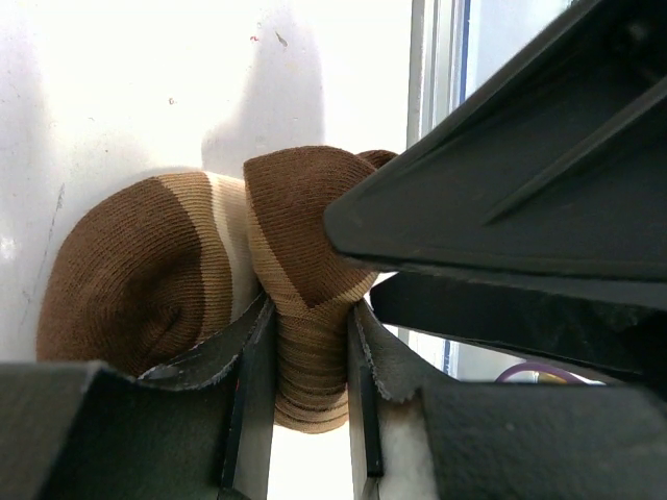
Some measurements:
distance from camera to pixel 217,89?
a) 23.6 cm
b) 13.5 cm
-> b) 13.5 cm
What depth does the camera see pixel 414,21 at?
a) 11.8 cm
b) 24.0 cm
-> b) 24.0 cm
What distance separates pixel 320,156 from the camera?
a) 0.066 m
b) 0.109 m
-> b) 0.109 m
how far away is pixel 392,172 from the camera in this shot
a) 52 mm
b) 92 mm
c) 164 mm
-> b) 92 mm
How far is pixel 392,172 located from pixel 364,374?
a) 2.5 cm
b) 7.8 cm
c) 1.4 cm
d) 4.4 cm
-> d) 4.4 cm
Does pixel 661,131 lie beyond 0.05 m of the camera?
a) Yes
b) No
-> a) Yes
